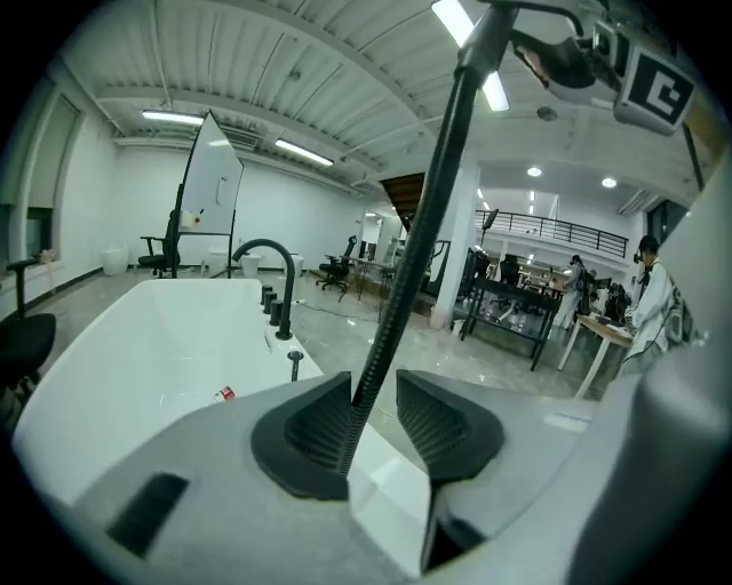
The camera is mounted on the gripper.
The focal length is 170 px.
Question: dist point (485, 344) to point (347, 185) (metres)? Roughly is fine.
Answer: Roughly 4.89 metres

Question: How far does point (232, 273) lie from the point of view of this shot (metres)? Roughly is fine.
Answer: Roughly 3.08 metres

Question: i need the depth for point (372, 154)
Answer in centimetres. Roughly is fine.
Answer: Roughly 311 centimetres

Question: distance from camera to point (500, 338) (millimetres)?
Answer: Roughly 2445 millimetres

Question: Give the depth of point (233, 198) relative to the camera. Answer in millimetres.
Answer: Roughly 1596 millimetres

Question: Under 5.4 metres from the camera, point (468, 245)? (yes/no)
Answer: Yes

